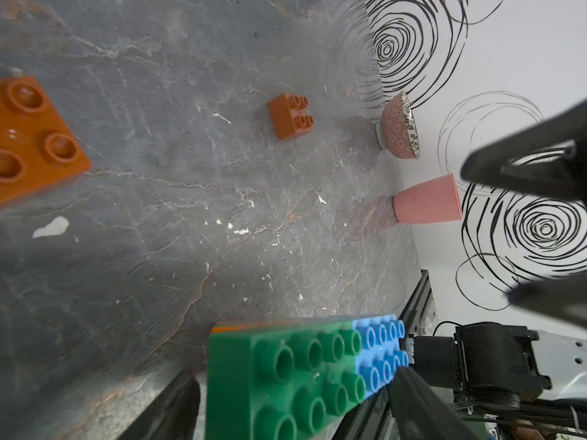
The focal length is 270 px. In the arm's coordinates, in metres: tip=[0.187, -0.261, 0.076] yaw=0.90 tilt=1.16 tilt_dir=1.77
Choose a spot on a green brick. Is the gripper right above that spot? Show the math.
Green brick: pixel (281, 374)
Going straight down, the gripper lands at: (293, 375)
Offset right in the image ≈ -0.017 m
Offset up in the image ≈ 0.003 m
Image right, in the arm's axes = (cos(yaw), sin(yaw)) = (cos(0.90), sin(0.90)) = (0.622, 0.783)
Image up, in the arm's axes = (-sin(yaw), cos(yaw)) = (-0.783, 0.622)
Move = offset right * image right + offset up * image up = -0.017 * (0.622, 0.783) + 0.003 * (-0.783, 0.622) = (-0.013, -0.011) m
Goal = tip + move = (0.187, -0.261) + (-0.013, -0.011) = (0.174, -0.272) m
Distance to move = sqrt((-0.013)^2 + (-0.011)^2) = 0.017 m
Lined up (within 0.02 m)? 0.017 < 0.02, so yes
